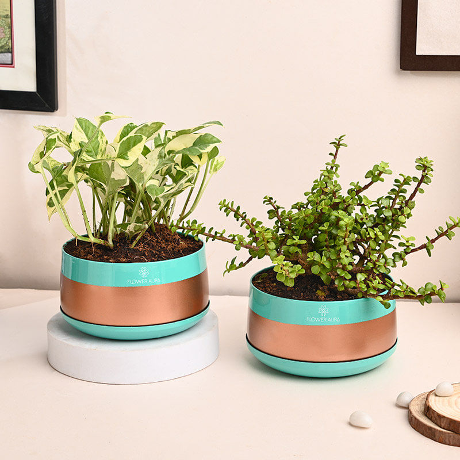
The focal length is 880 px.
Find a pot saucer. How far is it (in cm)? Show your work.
Pixel: (321, 365)
Edge pixels: (249, 351), (382, 363)
Size in the image = sqrt((382 - 249)**2 + (363 - 351)**2) = 134 px
Real size ~ 13.8 cm
Depth = focal length * real size / size in the image = 880 * 13.8 / 134 = 90.6 cm
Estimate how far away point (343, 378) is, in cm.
94.1
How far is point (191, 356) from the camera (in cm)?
95.5
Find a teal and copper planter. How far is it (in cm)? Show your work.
Pixel: (319, 334)
Edge pixels: (247, 329), (395, 340)
Size in the image = sqrt((395 - 247)**2 + (340 - 329)**2) = 148 px
Real size ~ 15.4 cm
Depth = focal length * real size / size in the image = 880 * 15.4 / 148 = 91.6 cm
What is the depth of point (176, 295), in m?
0.94
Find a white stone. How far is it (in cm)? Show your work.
Pixel: (131, 353)
Edge pixels: (48, 355), (218, 352)
Size in the image = sqrt((218 - 48)**2 + (355 - 352)**2) = 170 px
Real size ~ 18.2 cm
Depth = focal length * real size / size in the image = 880 * 18.2 / 170 = 94.2 cm
